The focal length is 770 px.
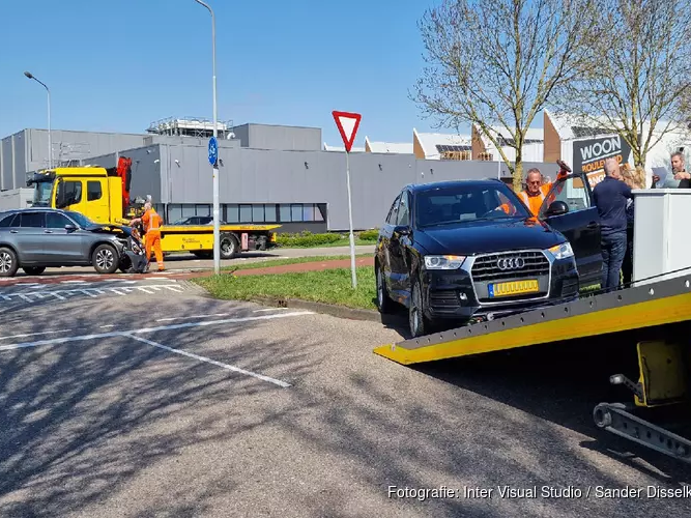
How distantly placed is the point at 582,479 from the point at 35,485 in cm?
326

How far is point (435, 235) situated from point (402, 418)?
2853 millimetres

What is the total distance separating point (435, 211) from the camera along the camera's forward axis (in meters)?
9.15

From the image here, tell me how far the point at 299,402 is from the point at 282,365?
61.4 inches

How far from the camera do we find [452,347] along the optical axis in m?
6.56

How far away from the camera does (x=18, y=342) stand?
9686 millimetres

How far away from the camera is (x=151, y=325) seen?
36.3 ft

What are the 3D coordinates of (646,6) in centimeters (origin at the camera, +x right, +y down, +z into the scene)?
(901, -754, 2306)

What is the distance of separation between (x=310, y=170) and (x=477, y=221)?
1737 inches

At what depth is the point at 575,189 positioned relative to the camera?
10.4 m

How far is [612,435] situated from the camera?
529cm

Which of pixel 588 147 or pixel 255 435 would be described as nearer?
pixel 255 435

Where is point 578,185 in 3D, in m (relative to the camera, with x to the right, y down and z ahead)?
(3.16, -0.99, 10.46)

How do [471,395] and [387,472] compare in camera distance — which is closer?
[387,472]

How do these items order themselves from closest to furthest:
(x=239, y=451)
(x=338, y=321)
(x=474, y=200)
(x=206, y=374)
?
(x=239, y=451), (x=206, y=374), (x=474, y=200), (x=338, y=321)

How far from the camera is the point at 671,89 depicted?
24777 millimetres

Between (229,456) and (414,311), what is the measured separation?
12.3 ft

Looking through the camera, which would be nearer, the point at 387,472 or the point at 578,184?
the point at 387,472

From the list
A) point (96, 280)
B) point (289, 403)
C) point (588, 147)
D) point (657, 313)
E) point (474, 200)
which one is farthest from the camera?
point (588, 147)

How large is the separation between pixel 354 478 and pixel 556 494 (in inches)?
46.1

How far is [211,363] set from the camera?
8.23m

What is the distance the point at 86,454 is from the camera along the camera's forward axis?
527cm

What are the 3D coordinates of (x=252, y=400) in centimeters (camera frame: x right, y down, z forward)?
(-80, 121, 660)
